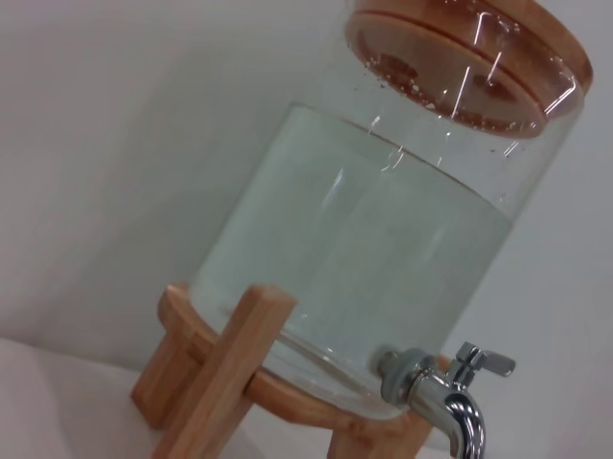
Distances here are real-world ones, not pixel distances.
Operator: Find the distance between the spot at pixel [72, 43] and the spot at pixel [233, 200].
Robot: 15.6cm.
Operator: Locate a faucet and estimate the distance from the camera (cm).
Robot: [447, 403], 27.6cm
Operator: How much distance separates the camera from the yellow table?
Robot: No yellow table in view, so I can't say.
